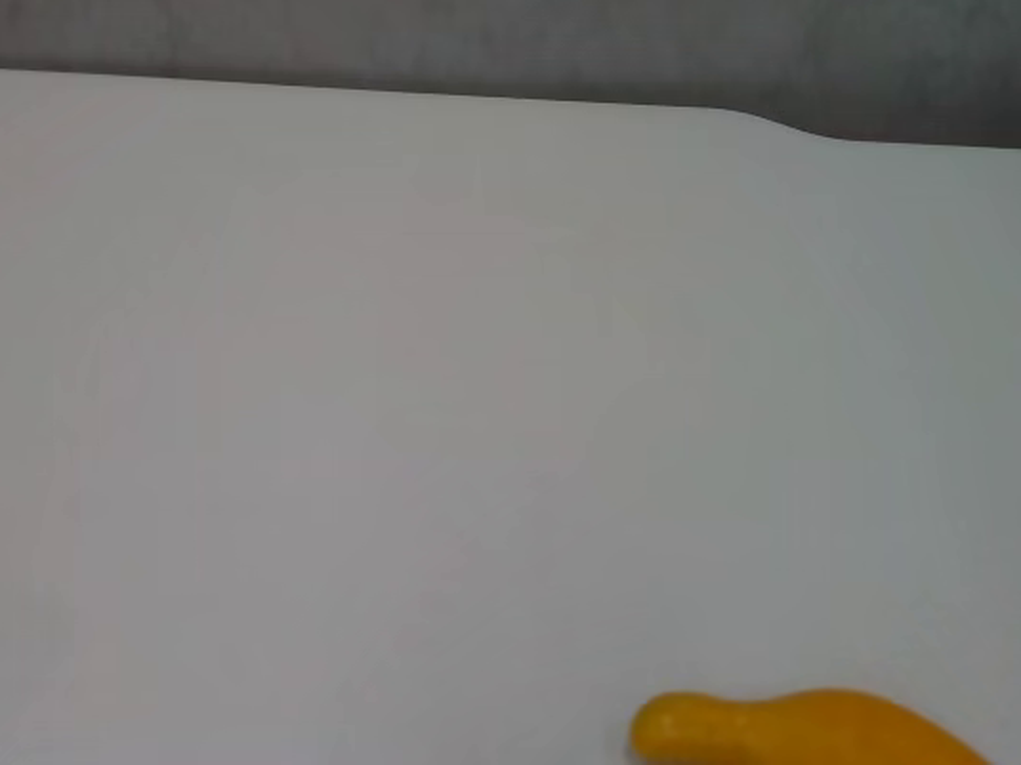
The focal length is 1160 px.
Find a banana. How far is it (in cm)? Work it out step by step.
Position in the image: (810, 729)
Opposite edges: (630, 726), (941, 726)
Apparent span = 941 - 630 = 311 px
True span ≈ 7.0 cm
Distance = focal length · true span / apparent span = 1160 · 7.0 / 311 = 26.1 cm
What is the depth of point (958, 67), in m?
0.532
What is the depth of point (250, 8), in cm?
51.5
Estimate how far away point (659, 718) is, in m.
0.276
